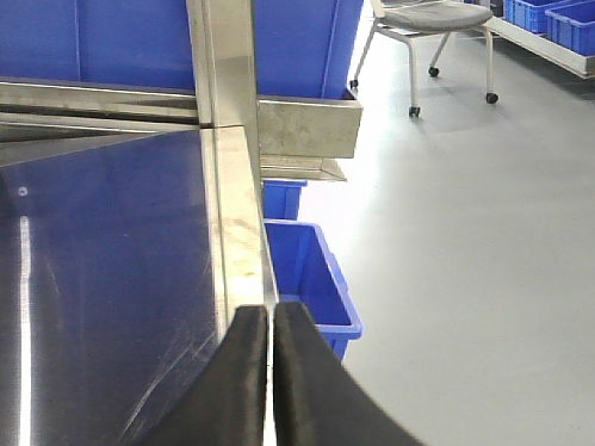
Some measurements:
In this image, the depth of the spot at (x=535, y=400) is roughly 1335 mm.
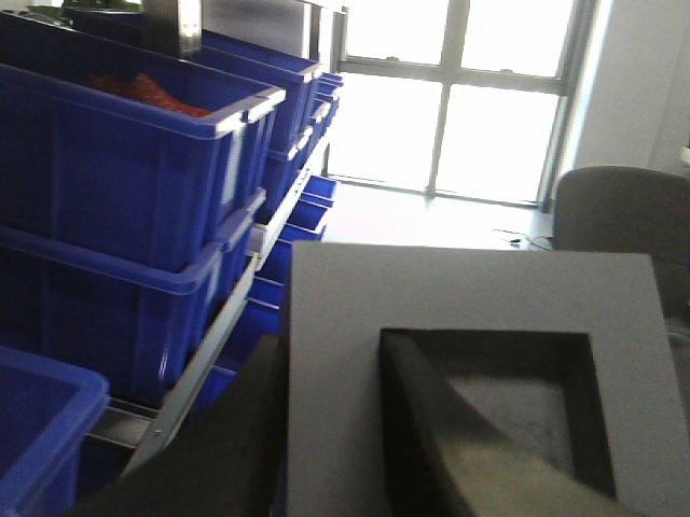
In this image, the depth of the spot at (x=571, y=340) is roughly 131 mm.
